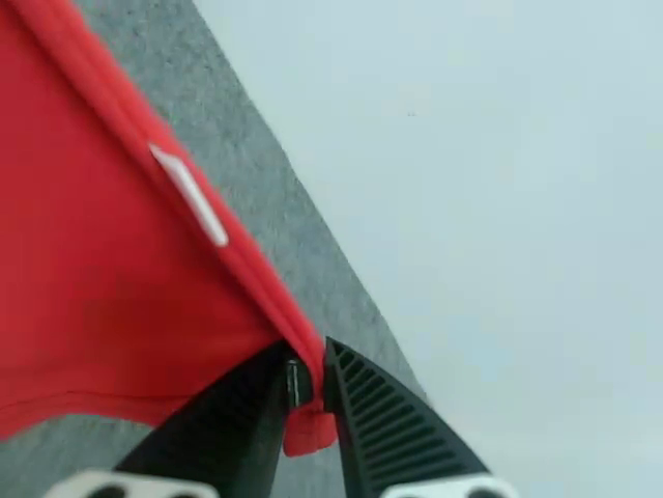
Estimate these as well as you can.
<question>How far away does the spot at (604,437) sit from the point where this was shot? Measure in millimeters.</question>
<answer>620 millimeters, roughly.</answer>
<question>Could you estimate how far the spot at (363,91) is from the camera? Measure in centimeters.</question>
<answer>About 41.2 centimeters from the camera.</answer>
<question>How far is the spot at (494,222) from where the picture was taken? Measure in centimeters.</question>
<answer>Close to 48.1 centimeters.</answer>
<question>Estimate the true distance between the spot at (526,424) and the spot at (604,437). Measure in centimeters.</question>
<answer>That's roughly 9.7 centimeters.</answer>
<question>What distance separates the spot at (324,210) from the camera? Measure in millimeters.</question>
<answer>That's 502 millimeters.</answer>
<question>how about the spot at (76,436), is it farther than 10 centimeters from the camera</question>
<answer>yes</answer>
